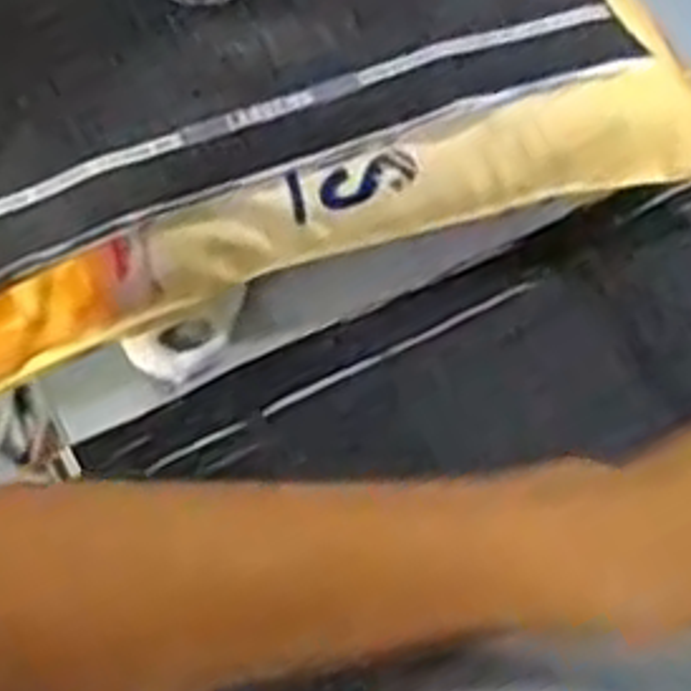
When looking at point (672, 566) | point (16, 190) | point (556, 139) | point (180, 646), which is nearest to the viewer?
point (672, 566)

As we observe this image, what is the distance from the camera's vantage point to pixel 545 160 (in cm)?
73.9

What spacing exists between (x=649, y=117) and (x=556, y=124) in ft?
0.186

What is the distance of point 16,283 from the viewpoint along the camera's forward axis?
66.9 cm

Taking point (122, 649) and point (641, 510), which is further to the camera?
point (122, 649)

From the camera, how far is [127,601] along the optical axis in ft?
1.184

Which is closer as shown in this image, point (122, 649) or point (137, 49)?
point (122, 649)

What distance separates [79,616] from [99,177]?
330mm

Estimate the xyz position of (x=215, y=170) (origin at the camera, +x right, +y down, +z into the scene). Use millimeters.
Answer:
(-61, -82, 676)

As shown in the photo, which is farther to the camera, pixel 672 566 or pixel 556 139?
pixel 556 139

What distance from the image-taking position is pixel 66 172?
2.145 ft

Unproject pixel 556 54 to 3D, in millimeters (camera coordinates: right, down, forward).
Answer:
(103, -143, 719)

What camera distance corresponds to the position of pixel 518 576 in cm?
32.7

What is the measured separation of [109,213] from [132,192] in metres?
0.014

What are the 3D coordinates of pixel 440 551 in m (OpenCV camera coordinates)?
(0.021, 0.047, 0.331)

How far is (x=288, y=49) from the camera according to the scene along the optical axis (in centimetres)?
69.6

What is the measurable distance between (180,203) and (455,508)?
1.201 feet

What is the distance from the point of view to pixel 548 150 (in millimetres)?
736

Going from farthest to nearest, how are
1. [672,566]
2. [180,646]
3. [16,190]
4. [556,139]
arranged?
[556,139] → [16,190] → [180,646] → [672,566]

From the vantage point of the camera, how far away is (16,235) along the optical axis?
658 mm

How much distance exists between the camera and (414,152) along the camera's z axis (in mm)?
706

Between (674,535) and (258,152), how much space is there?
0.404 m

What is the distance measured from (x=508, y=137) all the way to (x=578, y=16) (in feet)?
0.230
